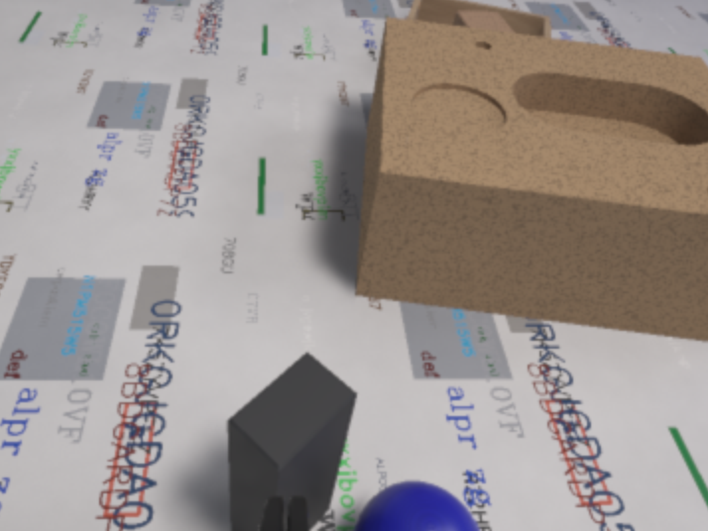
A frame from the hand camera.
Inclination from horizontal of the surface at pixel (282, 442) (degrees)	1
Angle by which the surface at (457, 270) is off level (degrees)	90
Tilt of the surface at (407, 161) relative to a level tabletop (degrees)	0
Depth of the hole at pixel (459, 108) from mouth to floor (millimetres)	3
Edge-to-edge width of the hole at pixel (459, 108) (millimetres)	45
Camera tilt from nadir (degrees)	43
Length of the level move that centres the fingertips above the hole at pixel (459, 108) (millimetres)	205
